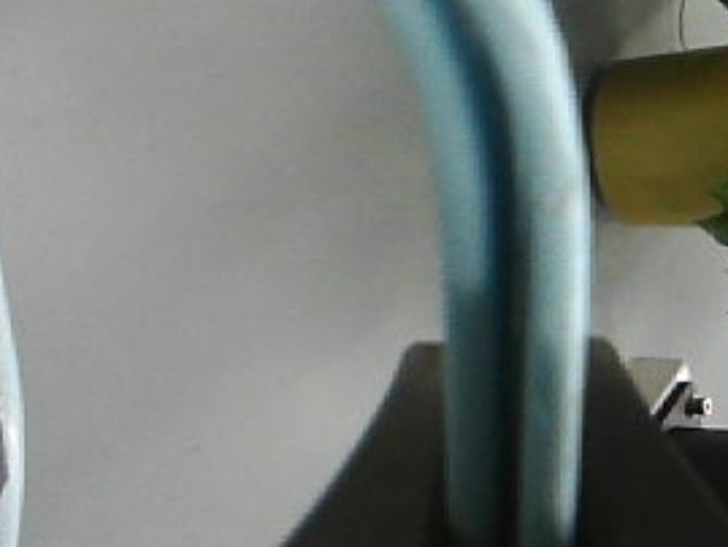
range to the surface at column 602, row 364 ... 0.3 feet.
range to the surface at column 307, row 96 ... 4.9 feet.
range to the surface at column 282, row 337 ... 4.8 feet.
